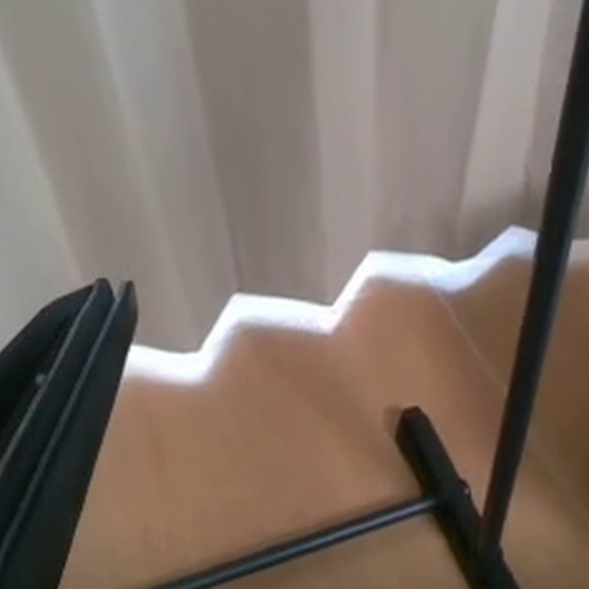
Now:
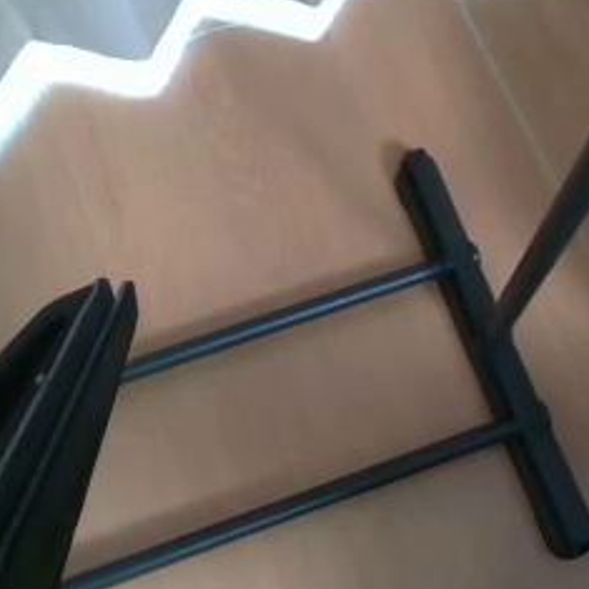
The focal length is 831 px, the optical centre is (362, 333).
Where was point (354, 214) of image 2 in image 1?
[361, 463]
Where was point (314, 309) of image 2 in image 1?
[327, 538]
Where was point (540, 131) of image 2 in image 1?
hidden
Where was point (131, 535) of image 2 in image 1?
out of view
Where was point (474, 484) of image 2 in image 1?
out of view
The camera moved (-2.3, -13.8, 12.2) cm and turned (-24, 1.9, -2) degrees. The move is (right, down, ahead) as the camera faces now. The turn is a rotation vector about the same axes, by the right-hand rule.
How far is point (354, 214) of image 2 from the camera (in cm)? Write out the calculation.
Match in image 1: (361, 463)
Lens distortion: small
With the camera's turn undone = (361, 463) rotated by (24, -1.9, 2) degrees = (334, 108)
Disparity in y = 108 - 214 = -106 px
Pixels from centre = 108 - 333 = -225 px
Depth = (focal length × move down - pixels from centre × move ahead) / disparity = (831 × (-13.8) - (-225) × 12.2) / (-106) = (-11467.8 - (-2745)) / (-106) = -8722.8 / (-106) = 82.3 cm
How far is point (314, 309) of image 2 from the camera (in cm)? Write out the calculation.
Match in image 1: (327, 538)
Lens distortion: small
With the camera's turn undone = (327, 538) rotated by (24, -1.9, 2) degrees = (299, 183)
Disparity in y = 183 - 309 = -126 px
Pixels from centre = 183 - 333 = -150 px
Depth = (focal length × move down - pixels from centre × move ahead) / disparity = (831 × (-13.8) - (-150) × 12.2) / (-126) = (-11467.8 - (-1830)) / (-126) = -9637.8 / (-126) = 76.5 cm
